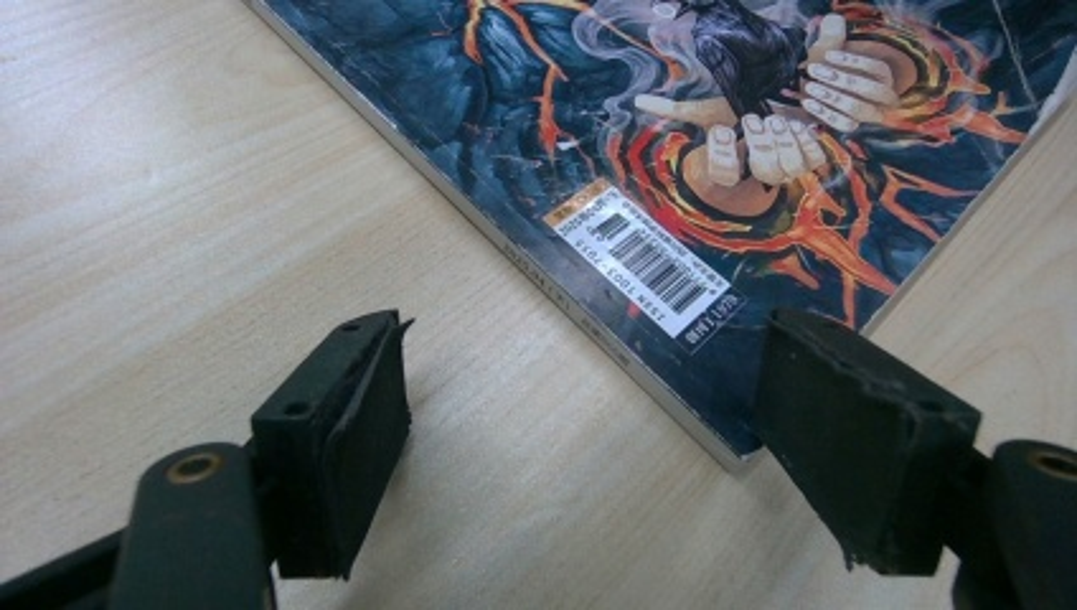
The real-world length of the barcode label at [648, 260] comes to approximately 39 millimetres.
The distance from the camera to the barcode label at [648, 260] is 121 millimetres.
